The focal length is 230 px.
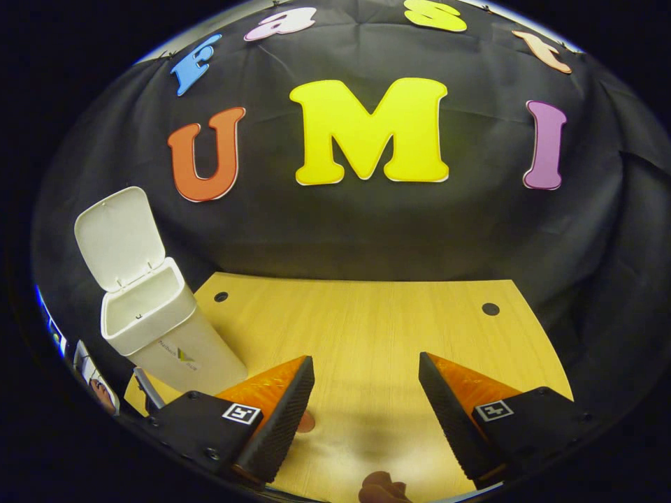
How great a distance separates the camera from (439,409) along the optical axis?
8.6 cm

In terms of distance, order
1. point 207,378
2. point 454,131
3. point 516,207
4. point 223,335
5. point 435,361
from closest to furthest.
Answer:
point 435,361 → point 207,378 → point 454,131 → point 516,207 → point 223,335

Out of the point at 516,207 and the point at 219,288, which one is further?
the point at 219,288

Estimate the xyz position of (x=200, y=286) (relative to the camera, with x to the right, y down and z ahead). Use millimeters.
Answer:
(-581, 157, 829)

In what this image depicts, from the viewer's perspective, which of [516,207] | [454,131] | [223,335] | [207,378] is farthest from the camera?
[223,335]

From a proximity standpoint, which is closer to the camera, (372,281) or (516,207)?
(516,207)

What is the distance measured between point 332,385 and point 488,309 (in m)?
0.47

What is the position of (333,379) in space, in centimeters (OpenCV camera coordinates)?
(-1.4, 29.8, 39.6)

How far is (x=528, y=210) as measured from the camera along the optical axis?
1.430 ft

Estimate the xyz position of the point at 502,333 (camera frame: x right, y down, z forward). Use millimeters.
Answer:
(409, 233, 412)

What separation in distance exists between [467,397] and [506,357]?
0.47m

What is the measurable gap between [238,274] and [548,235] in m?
1.07

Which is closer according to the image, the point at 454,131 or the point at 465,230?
the point at 454,131

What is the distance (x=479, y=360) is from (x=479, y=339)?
7.1 cm

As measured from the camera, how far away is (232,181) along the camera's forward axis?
564 mm

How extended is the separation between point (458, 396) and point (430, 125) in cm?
53.4

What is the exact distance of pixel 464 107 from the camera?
356 millimetres

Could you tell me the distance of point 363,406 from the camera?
32.9 cm

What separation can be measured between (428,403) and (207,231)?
808mm

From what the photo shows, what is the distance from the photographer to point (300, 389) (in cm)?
11.3

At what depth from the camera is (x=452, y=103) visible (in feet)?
1.18

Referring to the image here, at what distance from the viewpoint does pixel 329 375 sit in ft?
1.33

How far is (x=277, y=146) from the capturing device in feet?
1.62
